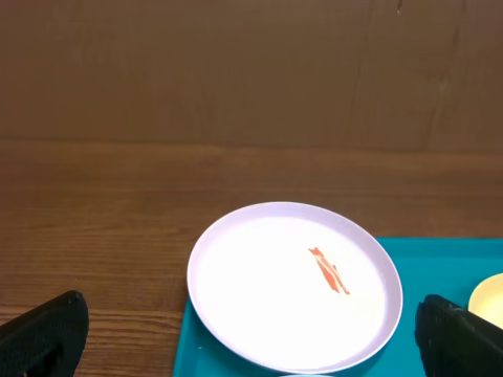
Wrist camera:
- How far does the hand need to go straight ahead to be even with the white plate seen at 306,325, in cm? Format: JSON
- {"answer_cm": 13}
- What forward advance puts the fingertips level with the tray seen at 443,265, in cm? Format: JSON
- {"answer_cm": 21}
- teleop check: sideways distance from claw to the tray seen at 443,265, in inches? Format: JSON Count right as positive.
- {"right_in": 8}
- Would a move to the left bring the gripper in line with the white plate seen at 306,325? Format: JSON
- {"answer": false}
